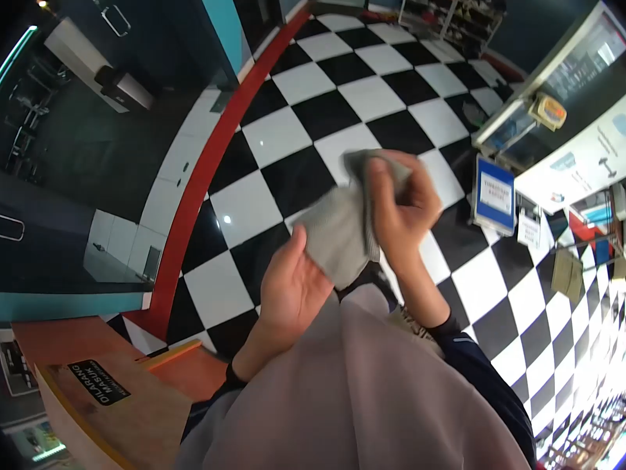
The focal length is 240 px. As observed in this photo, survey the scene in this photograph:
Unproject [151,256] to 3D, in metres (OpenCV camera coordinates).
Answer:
(-1.195, 0.150, 1.485)

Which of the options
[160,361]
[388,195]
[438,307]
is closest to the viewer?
[388,195]

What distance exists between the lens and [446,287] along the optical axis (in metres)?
1.221

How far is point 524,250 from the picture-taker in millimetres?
1298

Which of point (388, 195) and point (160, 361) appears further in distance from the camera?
point (160, 361)

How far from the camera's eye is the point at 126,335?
1451 mm

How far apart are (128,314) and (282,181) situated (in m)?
1.616

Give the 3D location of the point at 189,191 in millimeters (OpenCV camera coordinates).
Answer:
(-872, -310, 1527)

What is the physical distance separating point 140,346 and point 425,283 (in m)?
2.088

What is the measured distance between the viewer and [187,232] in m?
1.485

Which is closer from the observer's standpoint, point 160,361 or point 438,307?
point 438,307

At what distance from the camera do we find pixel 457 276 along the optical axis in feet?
4.416

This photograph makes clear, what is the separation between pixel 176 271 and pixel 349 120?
1.571m

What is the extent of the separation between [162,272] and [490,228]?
2.299 metres

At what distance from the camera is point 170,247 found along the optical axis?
4.822 ft

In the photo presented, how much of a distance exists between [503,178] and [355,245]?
1.792 meters

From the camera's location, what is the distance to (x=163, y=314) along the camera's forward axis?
1.418 m

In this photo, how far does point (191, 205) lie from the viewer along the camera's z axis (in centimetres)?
151.2

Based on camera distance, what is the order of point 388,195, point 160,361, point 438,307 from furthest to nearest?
1. point 160,361
2. point 438,307
3. point 388,195

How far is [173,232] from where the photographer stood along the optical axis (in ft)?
4.898

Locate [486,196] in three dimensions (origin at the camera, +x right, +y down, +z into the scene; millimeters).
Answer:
(1153, -267, 1290)

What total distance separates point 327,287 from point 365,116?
162.6 centimetres
